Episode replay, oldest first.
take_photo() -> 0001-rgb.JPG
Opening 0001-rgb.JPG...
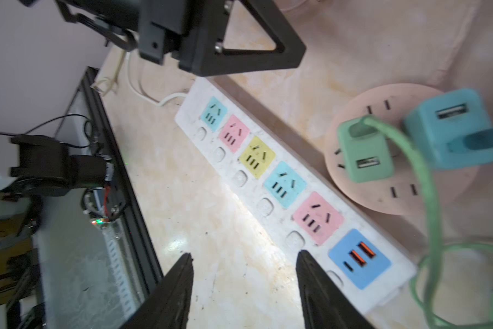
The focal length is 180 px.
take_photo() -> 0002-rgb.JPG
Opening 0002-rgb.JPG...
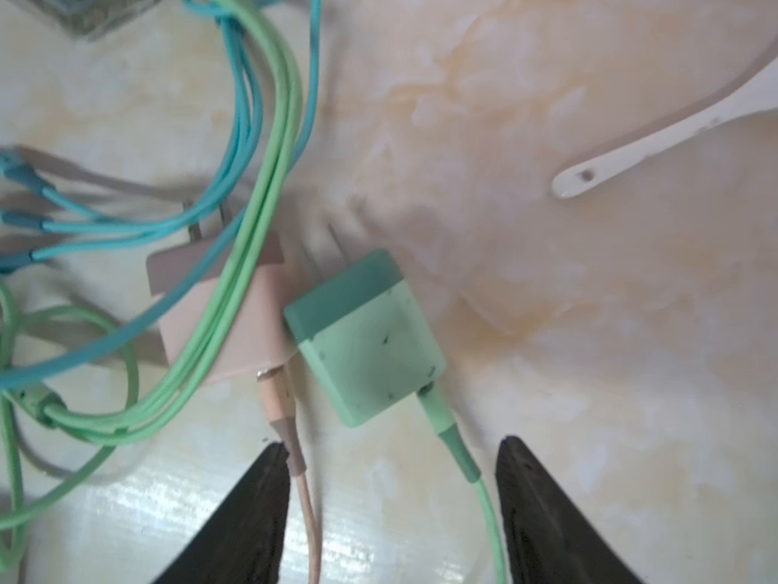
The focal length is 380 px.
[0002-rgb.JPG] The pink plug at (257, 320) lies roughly 59 mm from the fingertips.
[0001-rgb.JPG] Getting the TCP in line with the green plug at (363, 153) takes 80 mm to the right and 35 mm up.
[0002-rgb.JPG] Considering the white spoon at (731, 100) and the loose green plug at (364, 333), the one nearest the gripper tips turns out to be the loose green plug.
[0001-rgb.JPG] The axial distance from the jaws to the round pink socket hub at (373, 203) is 57 mm.
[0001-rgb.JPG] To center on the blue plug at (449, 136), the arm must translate right.
